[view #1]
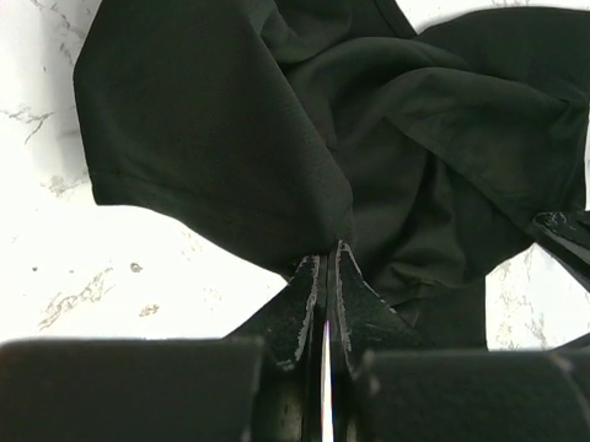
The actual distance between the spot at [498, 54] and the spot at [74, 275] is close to 31.6 cm.
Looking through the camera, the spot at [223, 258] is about 27.7 cm away.
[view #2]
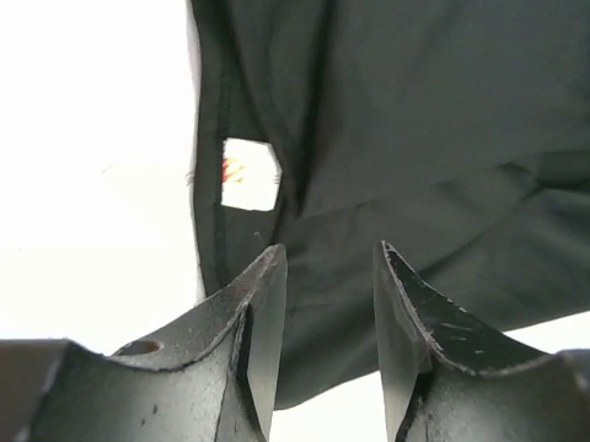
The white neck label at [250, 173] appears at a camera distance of 21.7 cm.
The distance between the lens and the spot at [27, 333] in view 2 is 21.4 cm.
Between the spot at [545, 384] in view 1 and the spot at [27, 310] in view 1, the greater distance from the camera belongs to the spot at [27, 310] in view 1.
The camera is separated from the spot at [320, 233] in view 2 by 23.8 cm.
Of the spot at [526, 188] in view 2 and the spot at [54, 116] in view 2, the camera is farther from the spot at [526, 188] in view 2.
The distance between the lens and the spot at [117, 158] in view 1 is 19.2 cm.
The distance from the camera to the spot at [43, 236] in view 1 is 22.6 cm.
